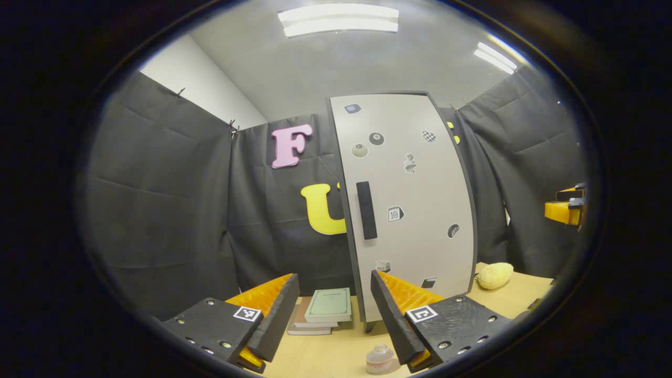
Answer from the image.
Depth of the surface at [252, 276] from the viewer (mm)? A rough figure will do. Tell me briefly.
877 millimetres.
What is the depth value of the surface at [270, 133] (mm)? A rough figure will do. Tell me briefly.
1215 millimetres from the camera.
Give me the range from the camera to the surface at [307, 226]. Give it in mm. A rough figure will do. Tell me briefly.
I'd say 949 millimetres.
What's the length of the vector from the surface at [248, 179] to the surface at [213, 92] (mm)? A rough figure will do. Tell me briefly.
Approximately 1554 millimetres.
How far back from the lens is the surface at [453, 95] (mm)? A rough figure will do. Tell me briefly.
Close to 1928 millimetres.
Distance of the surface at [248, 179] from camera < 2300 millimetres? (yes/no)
Yes.
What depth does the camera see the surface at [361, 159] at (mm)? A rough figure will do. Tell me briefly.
Approximately 507 millimetres.
